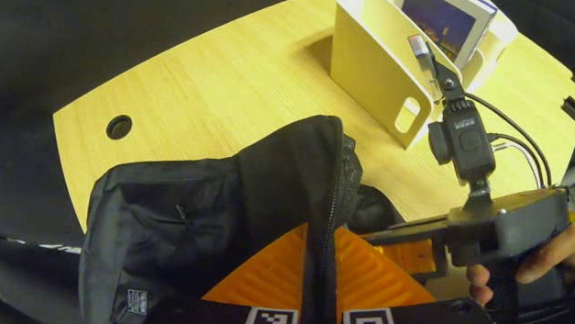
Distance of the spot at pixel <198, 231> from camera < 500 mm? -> Yes
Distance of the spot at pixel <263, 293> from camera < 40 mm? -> No
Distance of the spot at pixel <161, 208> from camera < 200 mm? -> No
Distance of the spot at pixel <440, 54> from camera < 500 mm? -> Yes
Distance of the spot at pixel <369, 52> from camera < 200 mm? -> No
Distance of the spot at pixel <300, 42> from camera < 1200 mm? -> Yes
